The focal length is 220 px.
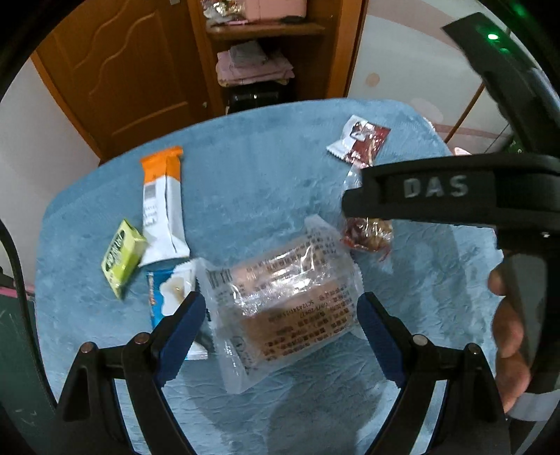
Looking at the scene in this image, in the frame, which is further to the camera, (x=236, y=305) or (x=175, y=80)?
(x=175, y=80)

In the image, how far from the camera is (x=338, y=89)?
495mm

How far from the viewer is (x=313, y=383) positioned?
0.461 feet

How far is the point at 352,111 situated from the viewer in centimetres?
24.8

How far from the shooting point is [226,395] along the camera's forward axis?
0.447ft

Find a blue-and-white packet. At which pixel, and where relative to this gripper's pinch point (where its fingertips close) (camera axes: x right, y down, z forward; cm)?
(171, 294), offset (-8.3, 1.0, 1.9)

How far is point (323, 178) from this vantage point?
20.6 cm

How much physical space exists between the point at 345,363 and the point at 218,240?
150mm

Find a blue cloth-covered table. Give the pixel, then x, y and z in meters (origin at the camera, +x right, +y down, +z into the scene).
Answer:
[266, 196], at (-0.011, -0.038, 0.199)

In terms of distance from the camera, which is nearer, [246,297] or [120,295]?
[246,297]

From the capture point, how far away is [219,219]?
0.190 meters

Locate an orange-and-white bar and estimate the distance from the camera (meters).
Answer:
(162,207), 0.177 meters

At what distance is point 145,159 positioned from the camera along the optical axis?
0.201m

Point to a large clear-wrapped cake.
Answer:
(283, 294)

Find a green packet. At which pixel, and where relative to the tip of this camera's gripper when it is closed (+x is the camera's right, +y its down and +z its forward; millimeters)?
(120,257), offset (-142, -16, 25)

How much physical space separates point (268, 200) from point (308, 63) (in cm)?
63.5

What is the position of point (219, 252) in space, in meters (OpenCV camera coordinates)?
(-0.050, 0.013, 0.179)

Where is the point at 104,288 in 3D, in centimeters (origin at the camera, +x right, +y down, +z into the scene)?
(-18.1, 5.4, 16.5)

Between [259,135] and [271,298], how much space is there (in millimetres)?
184

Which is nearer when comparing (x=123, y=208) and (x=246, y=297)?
(x=246, y=297)

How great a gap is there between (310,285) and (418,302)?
0.375ft

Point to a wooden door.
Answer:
[119,70]

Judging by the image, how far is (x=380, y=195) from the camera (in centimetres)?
7.8
